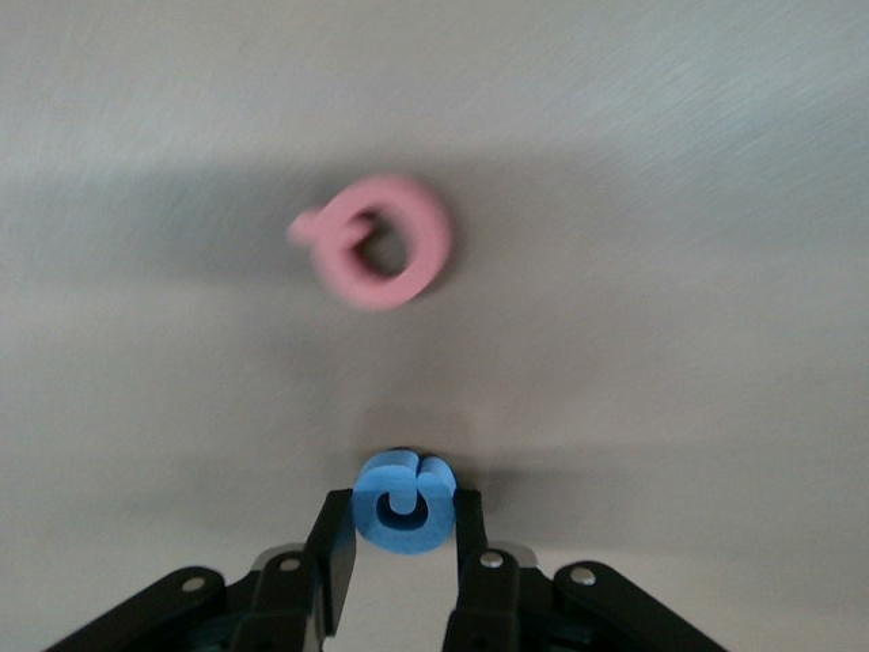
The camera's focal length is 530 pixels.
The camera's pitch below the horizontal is 72 degrees.
